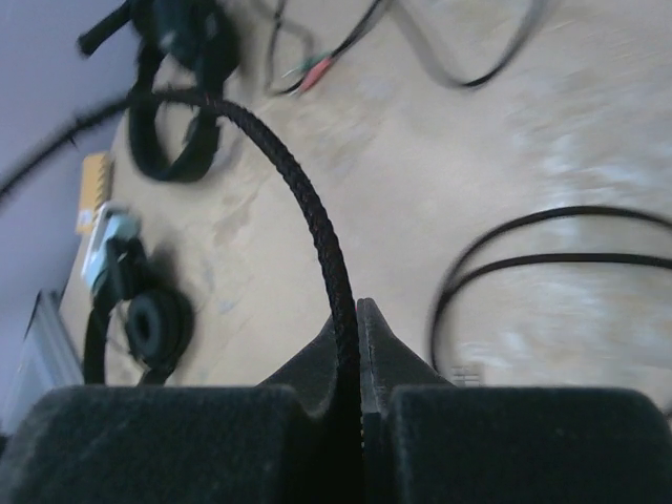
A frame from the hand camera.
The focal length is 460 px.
Which is farther away in this picture, pixel <624, 121> or pixel <464, 231>? Answer: Pixel <464, 231>
Find the distance between pixel <343, 153> and the camera. Answer: 33.7 cm
Which lies at a shorter distance from the camera: pixel <464, 93> or pixel <37, 361>? Answer: Pixel <464, 93>
Does pixel <389, 69> sit beyond the 20 cm mark from the camera? (Y/N) Answer: Y
Roughly how far is pixel <464, 93> from pixel <389, 69> in the actual scene? Answer: 6.5 cm
What distance separates pixel <66, 379> from the camera? Answer: 63.9 cm
What distance is there between pixel <343, 153> and pixel <66, 379>? Answer: 54.1 cm
